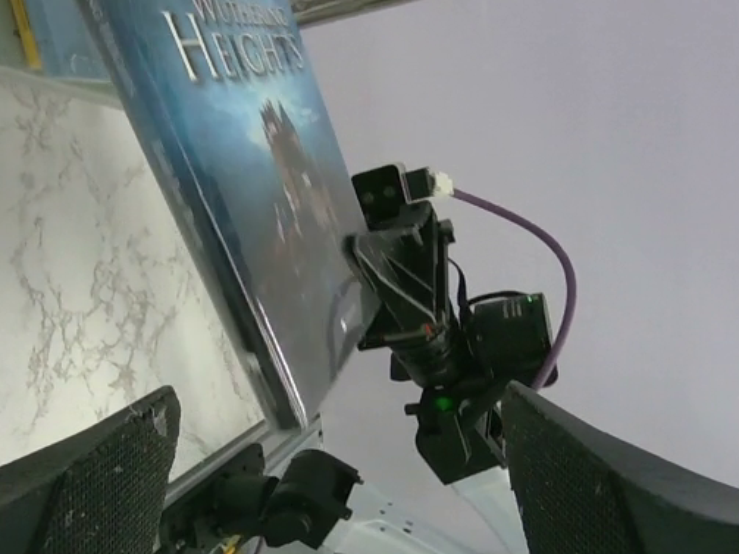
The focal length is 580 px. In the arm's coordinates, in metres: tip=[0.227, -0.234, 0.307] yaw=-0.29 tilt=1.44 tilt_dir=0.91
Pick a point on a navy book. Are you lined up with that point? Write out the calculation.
Navy book: pixel (199, 41)
Going straight down, the gripper lands: left of the image
Gap right in the image ≈ 0.008 m
Gap up in the image ≈ 0.138 m
Image right, in the arm's axes = (cos(yaw), sin(yaw)) = (cos(-0.29), sin(-0.29)) = (0.958, -0.286)
Image up, in the arm's axes = (-sin(yaw), cos(yaw)) = (0.286, 0.958)
Move = gap right × image right + gap up × image up = 0.008 × (0.958, -0.286) + 0.138 × (0.286, 0.958) = (0.047, 0.130) m
New position = tip + move = (0.227, -0.234) + (0.047, 0.130) = (0.274, -0.104) m
Length of the move = √(0.047² + 0.130²) = 0.138 m
Lined up (within 0.02 m)? 0.138 ≥ 0.02, so no
